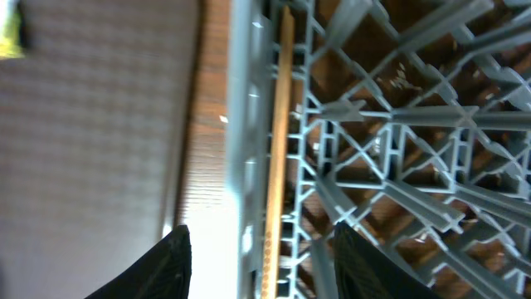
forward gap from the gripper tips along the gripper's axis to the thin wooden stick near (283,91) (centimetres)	12.6
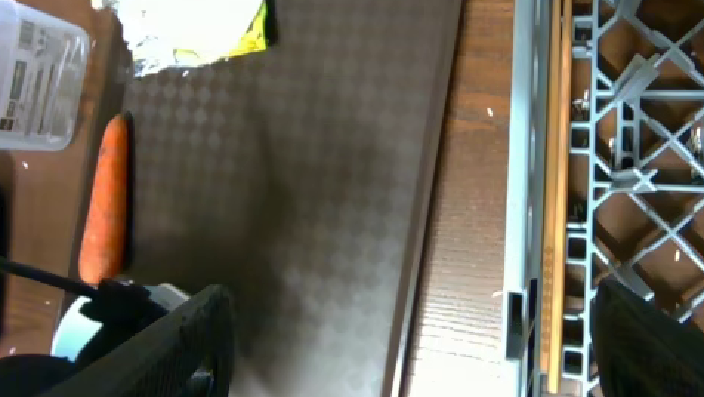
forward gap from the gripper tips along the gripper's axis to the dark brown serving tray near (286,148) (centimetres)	26.0
